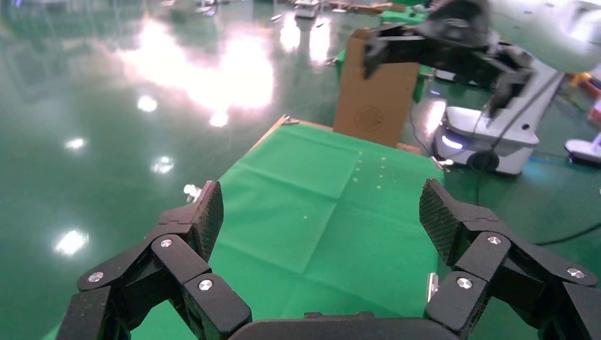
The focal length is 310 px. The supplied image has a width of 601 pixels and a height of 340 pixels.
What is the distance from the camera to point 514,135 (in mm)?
2055

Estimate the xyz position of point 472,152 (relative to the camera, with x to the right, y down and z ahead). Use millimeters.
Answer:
(1212, -150, 2173)

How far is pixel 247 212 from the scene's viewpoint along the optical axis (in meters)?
0.75

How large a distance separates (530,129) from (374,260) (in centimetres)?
198.4

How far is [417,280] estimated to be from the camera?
0.66 metres

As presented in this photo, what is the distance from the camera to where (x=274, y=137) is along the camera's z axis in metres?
1.03

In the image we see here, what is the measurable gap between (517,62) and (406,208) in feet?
2.00

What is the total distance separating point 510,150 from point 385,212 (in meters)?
1.80

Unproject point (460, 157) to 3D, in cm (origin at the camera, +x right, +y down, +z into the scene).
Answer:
(115.3, -11.7, 222.4)

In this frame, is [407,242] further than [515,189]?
No

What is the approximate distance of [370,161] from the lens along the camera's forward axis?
101.1cm

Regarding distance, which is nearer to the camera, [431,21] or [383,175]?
[431,21]

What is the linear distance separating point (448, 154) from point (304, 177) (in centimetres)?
174.0

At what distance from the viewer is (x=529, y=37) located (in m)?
0.51

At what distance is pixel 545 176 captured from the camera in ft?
7.54

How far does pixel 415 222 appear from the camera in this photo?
807 mm

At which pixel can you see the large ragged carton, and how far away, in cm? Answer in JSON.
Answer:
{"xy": [375, 100], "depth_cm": 172.2}

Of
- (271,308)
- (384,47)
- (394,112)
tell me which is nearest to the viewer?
(384,47)
